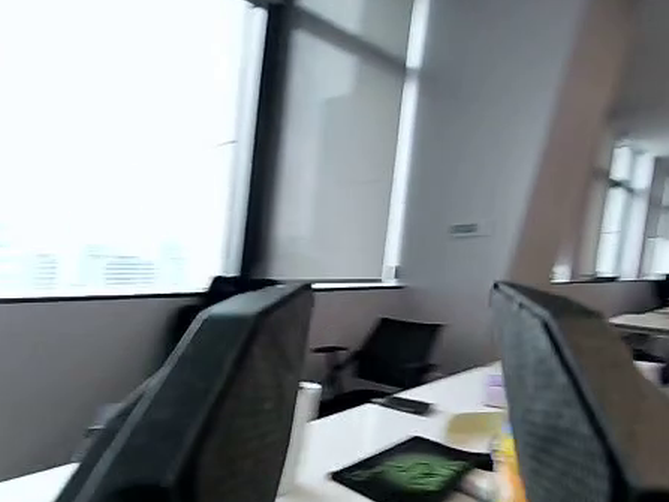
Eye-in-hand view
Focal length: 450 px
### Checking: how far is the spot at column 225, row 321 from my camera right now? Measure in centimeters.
roughly 7.3 centimeters

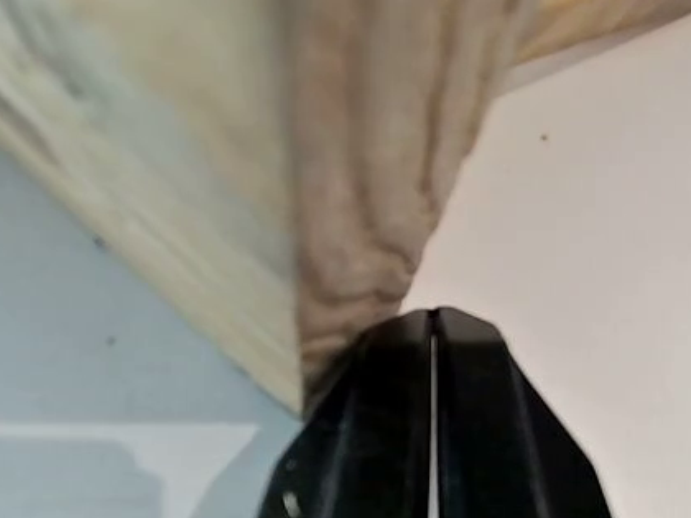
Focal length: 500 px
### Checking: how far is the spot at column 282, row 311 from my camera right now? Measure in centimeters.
roughly 7.3 centimeters

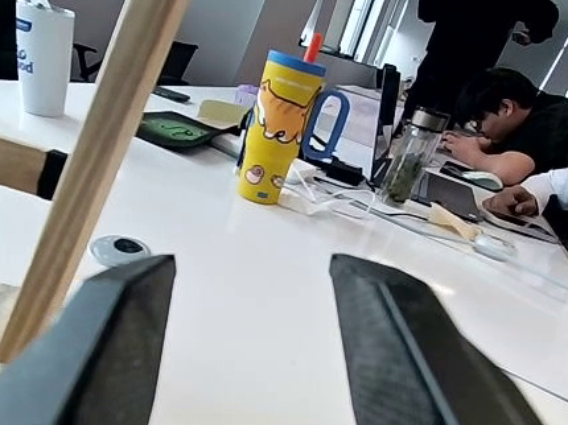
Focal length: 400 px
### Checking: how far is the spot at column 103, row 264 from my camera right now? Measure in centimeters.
roughly 34.6 centimeters

